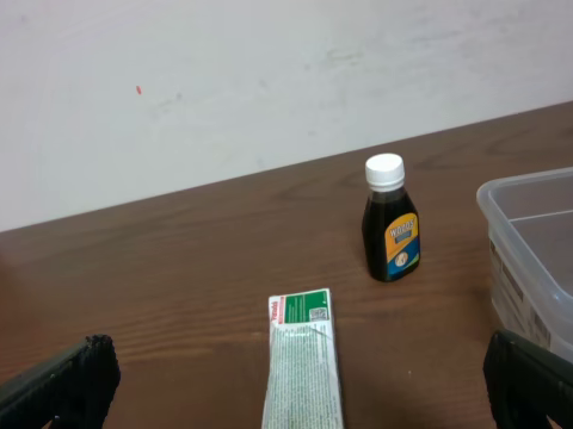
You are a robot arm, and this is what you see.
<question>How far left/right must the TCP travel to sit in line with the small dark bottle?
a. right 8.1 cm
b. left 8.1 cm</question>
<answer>a. right 8.1 cm</answer>
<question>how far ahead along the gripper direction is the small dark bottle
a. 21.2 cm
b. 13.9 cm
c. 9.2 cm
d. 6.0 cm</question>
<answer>a. 21.2 cm</answer>
